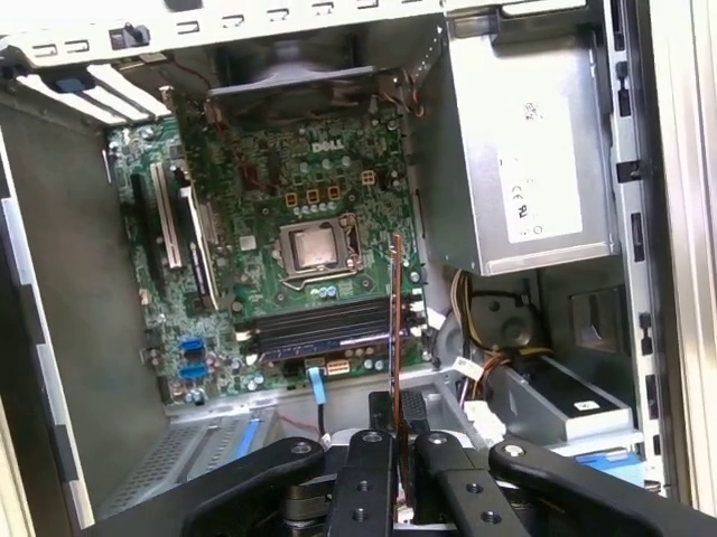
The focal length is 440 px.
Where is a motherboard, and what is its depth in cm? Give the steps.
Position in the image: (260, 229)
Endpoints: (132, 256), (413, 213)
Apparent span = √((413 − 132)² + (256 − 213)²) = 284 px
True span ≈ 24.4 cm
Depth = focal length × true span ÷ apparent span = 440 × 24.4 ÷ 284 = 37.8 cm
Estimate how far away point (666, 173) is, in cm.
22.9
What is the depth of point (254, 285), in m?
0.385
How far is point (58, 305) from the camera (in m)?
0.279
